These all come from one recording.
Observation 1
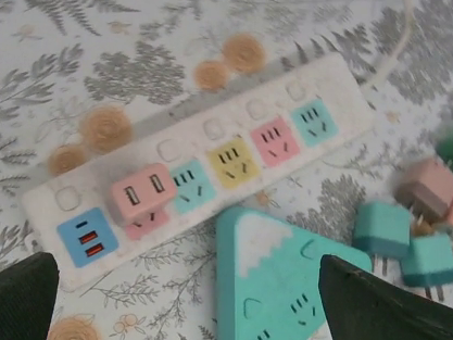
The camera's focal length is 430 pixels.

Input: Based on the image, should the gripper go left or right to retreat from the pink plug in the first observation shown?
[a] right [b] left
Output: a
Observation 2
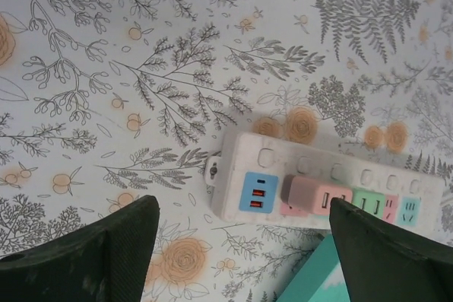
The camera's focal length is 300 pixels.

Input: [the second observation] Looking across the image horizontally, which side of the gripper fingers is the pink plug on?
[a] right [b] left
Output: a
